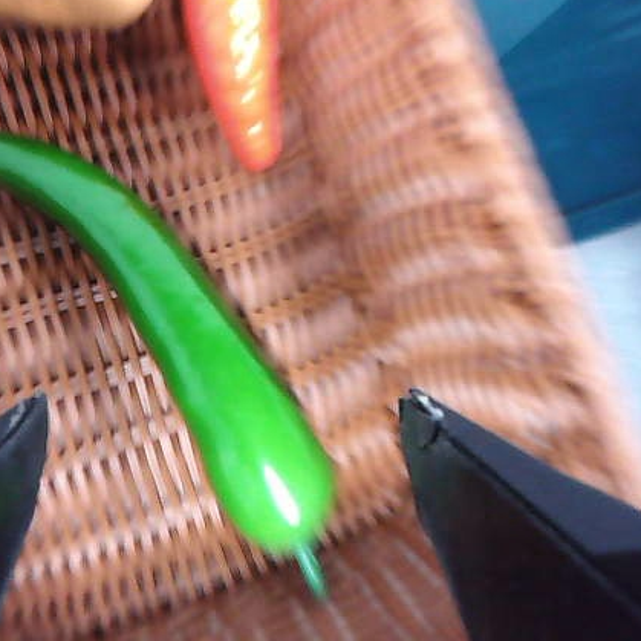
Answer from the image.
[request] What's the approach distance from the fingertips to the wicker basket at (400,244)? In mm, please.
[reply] About 99 millimeters, forward only.
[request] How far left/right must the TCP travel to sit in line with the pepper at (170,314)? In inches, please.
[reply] Estimate: 0.6 inches to the left.
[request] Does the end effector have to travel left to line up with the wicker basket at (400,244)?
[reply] nope
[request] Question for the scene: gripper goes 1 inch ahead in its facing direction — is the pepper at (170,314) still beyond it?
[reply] yep
